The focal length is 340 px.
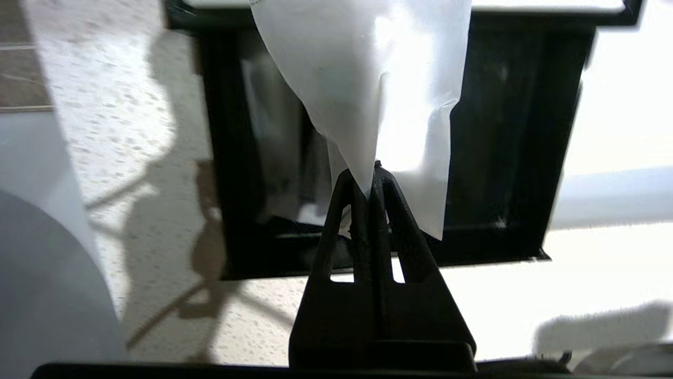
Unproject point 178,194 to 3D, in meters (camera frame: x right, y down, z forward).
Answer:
(-0.107, 0.000, 0.231)

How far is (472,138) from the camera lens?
0.774 ft

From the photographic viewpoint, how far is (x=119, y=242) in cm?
24.0

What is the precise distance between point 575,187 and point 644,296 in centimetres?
14.0

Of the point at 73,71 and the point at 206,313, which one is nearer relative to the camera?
the point at 73,71

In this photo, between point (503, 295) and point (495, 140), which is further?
point (503, 295)

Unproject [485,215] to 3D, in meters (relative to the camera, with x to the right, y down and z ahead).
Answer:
(0.110, 0.015, 0.251)

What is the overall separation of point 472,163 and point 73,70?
259mm

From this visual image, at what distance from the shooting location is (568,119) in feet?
0.698

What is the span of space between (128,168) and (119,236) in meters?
0.052

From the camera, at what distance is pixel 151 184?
0.226 metres

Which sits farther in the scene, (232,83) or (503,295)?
(503,295)

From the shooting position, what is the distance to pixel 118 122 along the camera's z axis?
0.210 m

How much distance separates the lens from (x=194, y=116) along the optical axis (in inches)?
8.48

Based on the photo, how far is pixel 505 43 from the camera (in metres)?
0.213

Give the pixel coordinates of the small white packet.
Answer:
(368, 79)

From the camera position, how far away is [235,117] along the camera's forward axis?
0.719 ft
